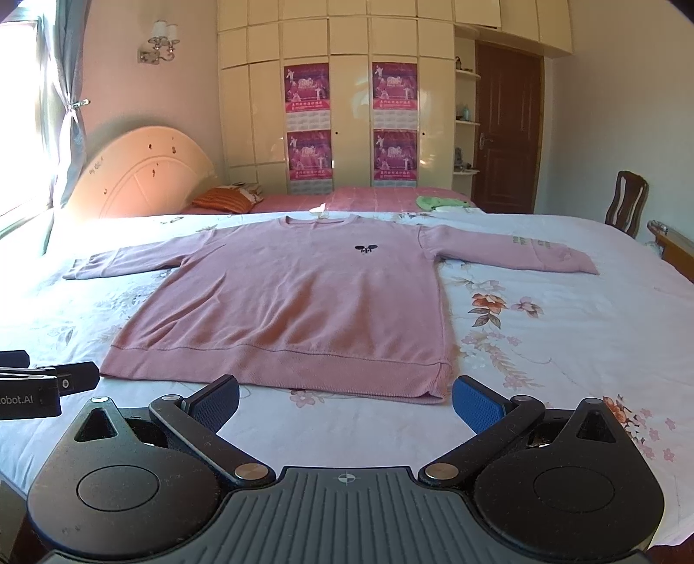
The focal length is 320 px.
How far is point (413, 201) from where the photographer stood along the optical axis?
185.9cm

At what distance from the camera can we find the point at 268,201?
2237mm

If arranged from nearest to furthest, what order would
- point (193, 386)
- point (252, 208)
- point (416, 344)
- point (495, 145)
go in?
point (193, 386) → point (416, 344) → point (252, 208) → point (495, 145)

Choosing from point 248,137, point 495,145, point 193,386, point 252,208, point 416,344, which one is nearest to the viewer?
point 193,386

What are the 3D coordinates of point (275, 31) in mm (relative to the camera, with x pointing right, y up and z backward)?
(-585, 2181, -1910)

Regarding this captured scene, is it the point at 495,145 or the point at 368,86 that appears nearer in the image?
the point at 368,86

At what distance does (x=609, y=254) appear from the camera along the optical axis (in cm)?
52.2

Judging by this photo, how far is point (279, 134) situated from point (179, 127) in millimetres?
880

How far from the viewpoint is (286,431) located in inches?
9.69

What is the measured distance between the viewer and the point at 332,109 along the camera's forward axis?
2307mm

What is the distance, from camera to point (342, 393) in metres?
0.28

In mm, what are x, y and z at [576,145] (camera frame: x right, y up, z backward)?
(2169, 1471, -2237)

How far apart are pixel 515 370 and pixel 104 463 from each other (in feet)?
1.09

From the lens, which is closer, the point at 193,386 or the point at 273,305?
the point at 193,386

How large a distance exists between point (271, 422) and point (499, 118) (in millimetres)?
3434

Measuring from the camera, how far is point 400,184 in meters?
2.62

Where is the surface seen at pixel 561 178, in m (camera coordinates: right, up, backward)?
(2.192, 1.243, -2.618)

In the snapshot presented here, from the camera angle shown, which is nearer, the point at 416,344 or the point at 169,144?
the point at 416,344

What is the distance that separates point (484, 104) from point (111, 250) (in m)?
3.26

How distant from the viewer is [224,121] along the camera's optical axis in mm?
2313

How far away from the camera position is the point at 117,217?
4.112 ft

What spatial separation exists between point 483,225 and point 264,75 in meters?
2.43

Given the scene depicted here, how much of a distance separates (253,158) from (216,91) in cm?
73.1
